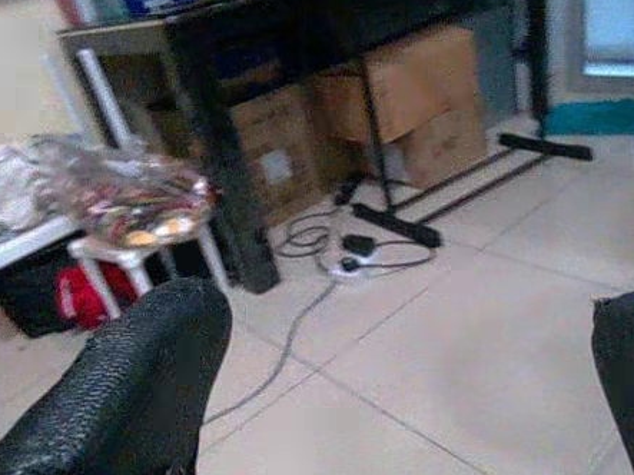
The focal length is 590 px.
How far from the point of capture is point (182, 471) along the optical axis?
0.075 meters

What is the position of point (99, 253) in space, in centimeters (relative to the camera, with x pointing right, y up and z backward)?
(-50.3, -4.0, -141.2)

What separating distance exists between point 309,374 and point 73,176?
70.9cm

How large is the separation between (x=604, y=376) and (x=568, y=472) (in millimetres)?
909

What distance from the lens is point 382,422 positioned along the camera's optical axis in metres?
1.049

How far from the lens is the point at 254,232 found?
4.930 feet

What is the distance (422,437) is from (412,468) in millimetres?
67

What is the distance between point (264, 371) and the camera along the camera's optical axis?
1262mm

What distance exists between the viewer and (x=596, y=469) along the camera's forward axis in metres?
0.861

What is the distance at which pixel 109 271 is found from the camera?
1.562 m

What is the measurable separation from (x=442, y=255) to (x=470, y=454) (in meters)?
0.634

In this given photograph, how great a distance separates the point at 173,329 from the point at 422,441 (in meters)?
0.993

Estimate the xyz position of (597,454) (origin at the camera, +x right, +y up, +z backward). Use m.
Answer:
(0.446, -0.345, -0.882)

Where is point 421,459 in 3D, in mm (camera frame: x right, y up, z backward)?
(177, -375, -960)

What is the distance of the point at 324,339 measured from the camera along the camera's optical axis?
1305mm

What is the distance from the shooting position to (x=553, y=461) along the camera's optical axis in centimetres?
89.3

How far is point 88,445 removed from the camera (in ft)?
0.204
